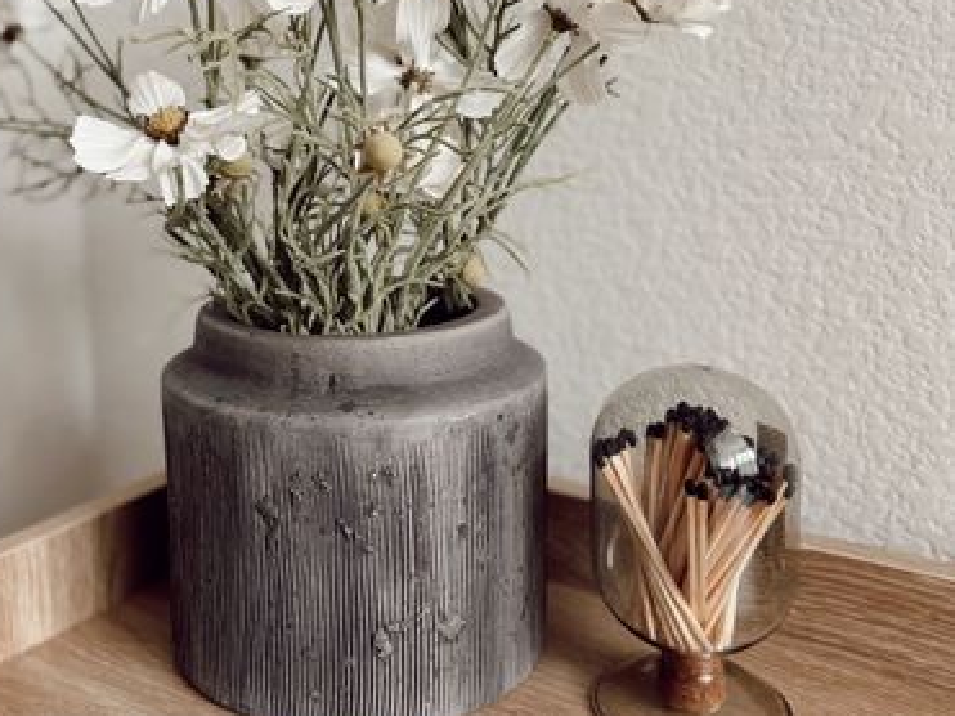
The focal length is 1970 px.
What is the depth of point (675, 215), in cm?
90.9
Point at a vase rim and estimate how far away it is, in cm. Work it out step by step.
Pixel: (366, 346)
Edge pixels: (196, 346), (510, 341)
Size in the image = sqrt((510 - 196)^2 + (346 - 341)^2) = 314 px
Actual size: about 12.6 cm
Distance from the camera = focal length * actual size / size in the image = 1970 * 12.6 / 314 = 79.1 cm
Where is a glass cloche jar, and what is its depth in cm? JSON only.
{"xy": [696, 560], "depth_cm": 76.6}
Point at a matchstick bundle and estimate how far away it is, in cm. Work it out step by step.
Pixel: (693, 521)
Edge pixels: (686, 403), (696, 652)
Size in the image = sqrt((696 - 686)^2 + (652 - 403)^2) = 249 px
Actual size: about 9.8 cm
Distance from the camera = focal length * actual size / size in the image = 1970 * 9.8 / 249 = 77.5 cm
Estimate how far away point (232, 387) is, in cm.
79.3
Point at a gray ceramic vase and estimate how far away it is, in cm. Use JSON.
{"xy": [359, 521], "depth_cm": 76.9}
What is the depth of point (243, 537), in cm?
78.5
